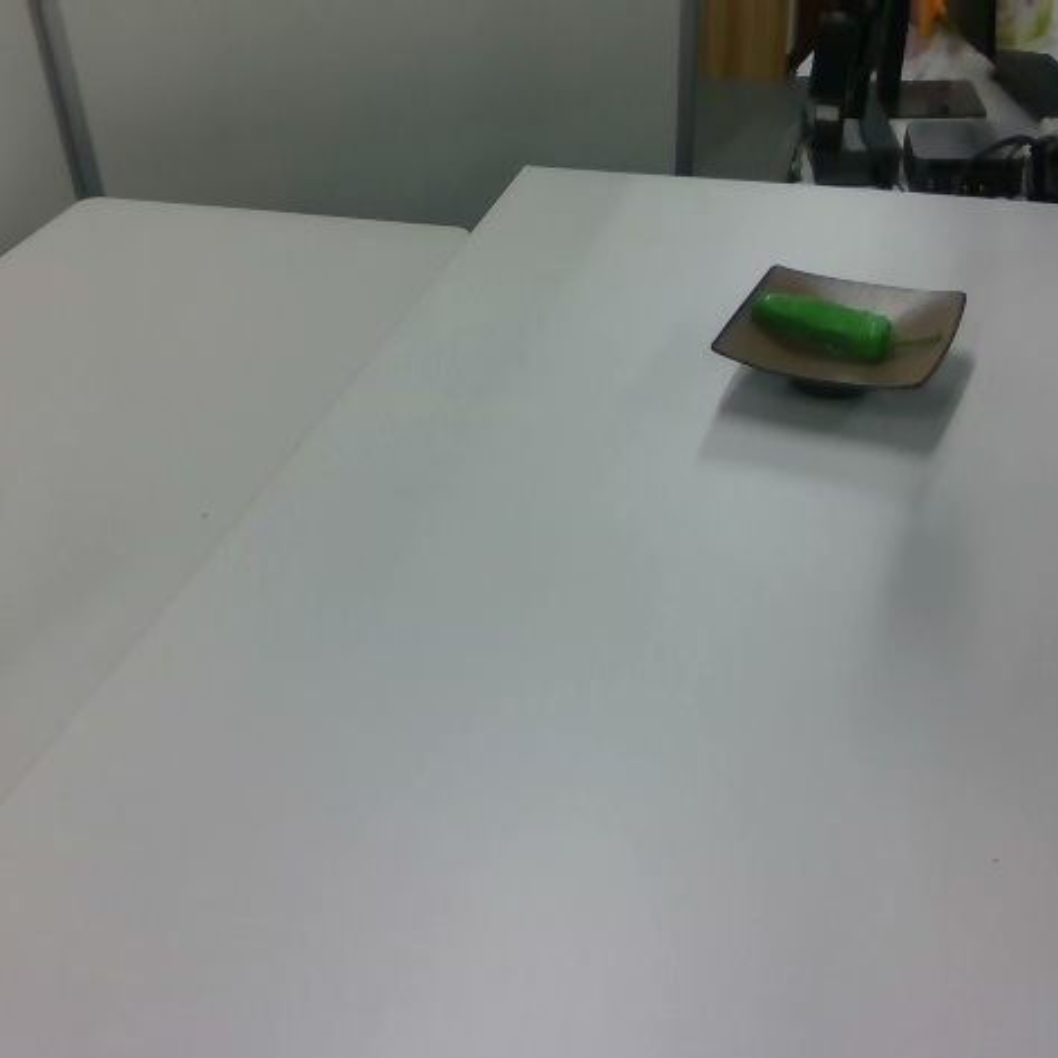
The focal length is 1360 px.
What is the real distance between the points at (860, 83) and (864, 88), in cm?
0.5
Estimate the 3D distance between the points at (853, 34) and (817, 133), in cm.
8.0
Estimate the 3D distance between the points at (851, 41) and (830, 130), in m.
0.07
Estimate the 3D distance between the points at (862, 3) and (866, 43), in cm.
3.0
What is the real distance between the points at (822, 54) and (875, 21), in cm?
6.1
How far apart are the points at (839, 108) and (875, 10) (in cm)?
8.5
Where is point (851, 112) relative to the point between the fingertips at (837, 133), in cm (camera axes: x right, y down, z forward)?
2.0, -2.5, 3.0
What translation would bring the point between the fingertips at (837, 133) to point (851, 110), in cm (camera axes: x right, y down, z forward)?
1.9, -2.7, 2.9
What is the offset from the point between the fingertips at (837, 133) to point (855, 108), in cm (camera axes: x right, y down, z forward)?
2.2, -2.8, 2.7
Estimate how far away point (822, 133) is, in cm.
103.9
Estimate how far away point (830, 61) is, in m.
0.99
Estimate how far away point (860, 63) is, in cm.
101.7
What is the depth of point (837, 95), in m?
1.00
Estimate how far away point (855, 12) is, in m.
1.00
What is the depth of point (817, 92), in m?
1.01
